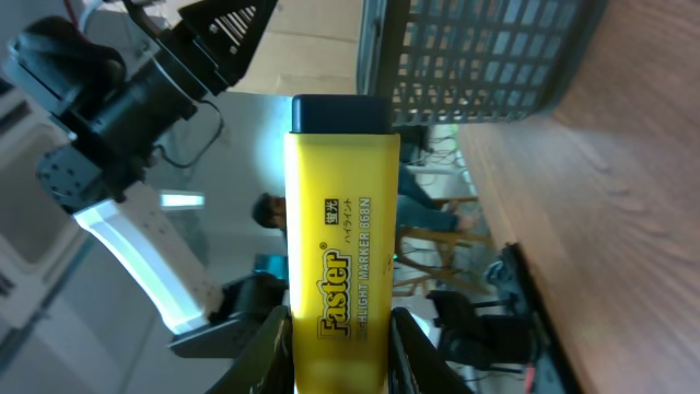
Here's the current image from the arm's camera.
How far does the point at (x=76, y=106) lie from the point of view of this shot?
Answer:
0.31 m
Check which of the point at (x=199, y=204) and the point at (x=19, y=250) is farther from the camera.
Answer:
the point at (x=199, y=204)
I'm trying to tell which is farther from the camera, the point at (x=225, y=205) or the point at (x=337, y=19).
Answer:
the point at (x=225, y=205)
For my depth test, please say which of the point at (x=244, y=186) and the point at (x=307, y=336) is the farther object.
Answer:
the point at (x=244, y=186)
How far is the point at (x=19, y=250) to the point at (x=337, y=19)?
Answer:
1.92 m
